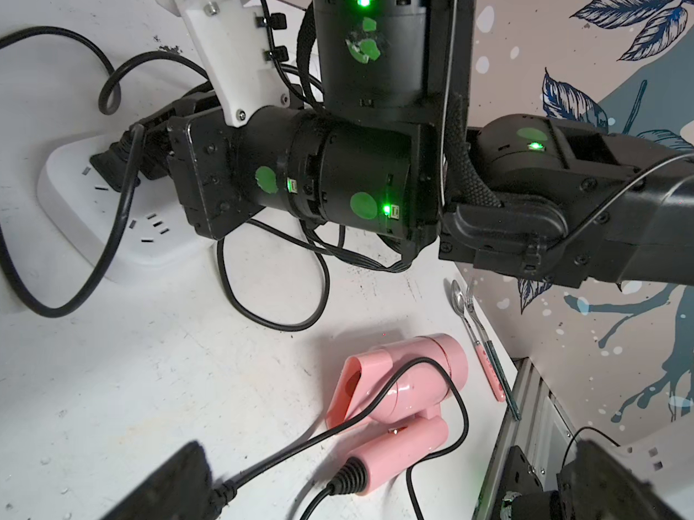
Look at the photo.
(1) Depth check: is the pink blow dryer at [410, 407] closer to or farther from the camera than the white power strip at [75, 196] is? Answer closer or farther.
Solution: Farther
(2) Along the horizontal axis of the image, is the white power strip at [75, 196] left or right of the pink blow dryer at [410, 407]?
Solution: Left
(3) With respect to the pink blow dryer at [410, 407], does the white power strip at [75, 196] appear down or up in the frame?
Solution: Up
